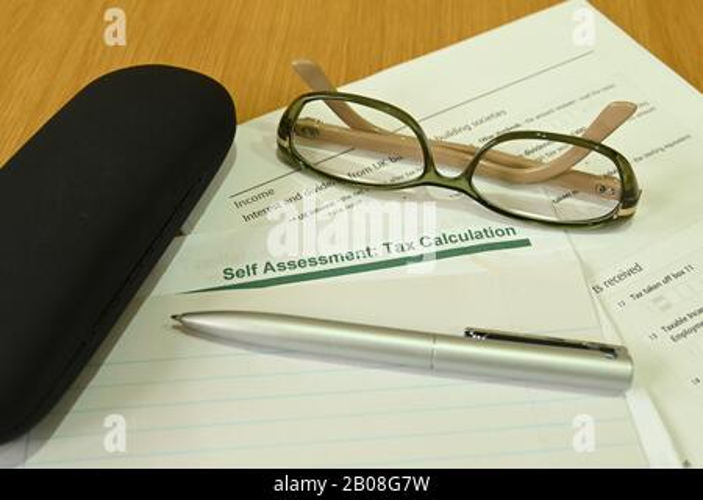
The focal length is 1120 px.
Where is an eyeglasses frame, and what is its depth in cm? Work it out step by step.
Position in the image: (471, 169)
Opposite edges: (280, 125), (639, 194)
Apparent size = sqrt((639 - 280)^2 + (194 - 125)^2) = 366 px
True size: about 12.8 cm
Depth = focal length * true size / apparent size = 1120 * 12.8 / 366 = 39.2 cm
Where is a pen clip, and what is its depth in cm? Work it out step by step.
Position in the image: (542, 341)
Opposite edges: (464, 332), (622, 350)
Apparent size = sqrt((622 - 464)^2 + (350 - 332)^2) = 159 px
True size: about 4.8 cm
Depth = focal length * true size / apparent size = 1120 * 4.8 / 159 = 33.8 cm
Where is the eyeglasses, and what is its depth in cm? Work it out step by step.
Position in the image: (453, 164)
Opposite edges: (278, 127), (638, 189)
Apparent size = sqrt((638 - 278)^2 + (189 - 127)^2) = 365 px
True size: about 13.1 cm
Depth = focal length * true size / apparent size = 1120 * 13.1 / 365 = 40.2 cm
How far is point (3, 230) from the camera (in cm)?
33.3
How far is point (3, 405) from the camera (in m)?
0.310
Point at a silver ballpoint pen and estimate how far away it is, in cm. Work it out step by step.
Position in the image: (428, 349)
Opposite edges: (172, 317), (631, 371)
Apparent size = sqrt((631 - 172)^2 + (371 - 317)^2) = 462 px
True size: about 14.0 cm
Depth = focal length * true size / apparent size = 1120 * 14.0 / 462 = 33.9 cm
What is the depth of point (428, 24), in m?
0.462
